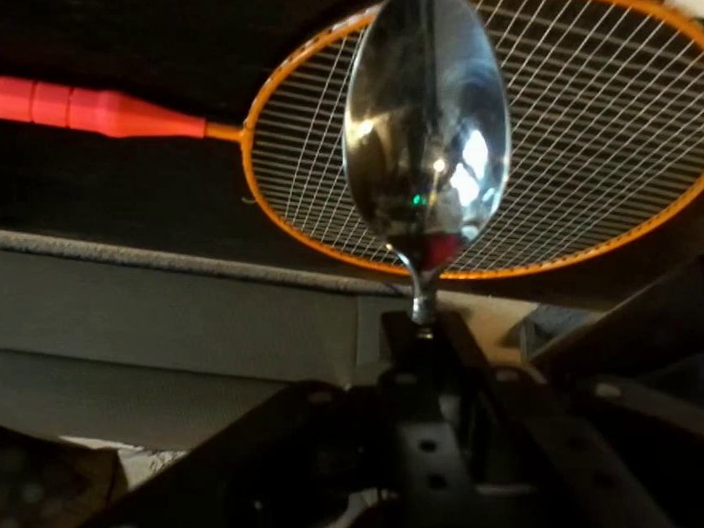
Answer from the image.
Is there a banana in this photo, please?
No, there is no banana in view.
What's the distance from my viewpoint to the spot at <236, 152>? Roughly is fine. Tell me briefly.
Roughly 40 cm from the viewpoint.
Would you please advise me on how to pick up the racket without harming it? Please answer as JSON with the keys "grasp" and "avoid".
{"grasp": "hold it by the handle", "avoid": "pulling or pressing on the strings"}
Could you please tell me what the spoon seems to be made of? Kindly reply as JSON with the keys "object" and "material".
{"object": "spoon", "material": "metal"}
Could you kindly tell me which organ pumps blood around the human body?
The heart
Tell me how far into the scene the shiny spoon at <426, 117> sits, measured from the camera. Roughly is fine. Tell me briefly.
15 cm, roughly.
